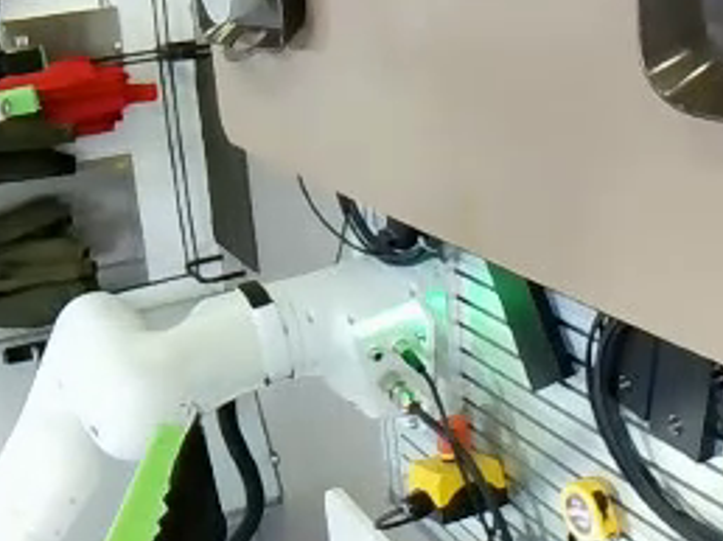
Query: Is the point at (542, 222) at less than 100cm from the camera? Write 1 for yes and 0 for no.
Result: 1
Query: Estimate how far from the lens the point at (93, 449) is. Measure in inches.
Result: The depth is 39.9in.
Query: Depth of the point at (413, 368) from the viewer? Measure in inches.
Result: Roughly 43.3in from the viewpoint.
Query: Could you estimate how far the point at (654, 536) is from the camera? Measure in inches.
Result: Somewhere near 33.1in.
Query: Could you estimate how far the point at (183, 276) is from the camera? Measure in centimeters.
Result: 498.2cm.
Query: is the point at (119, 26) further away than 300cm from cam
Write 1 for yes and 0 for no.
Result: 1
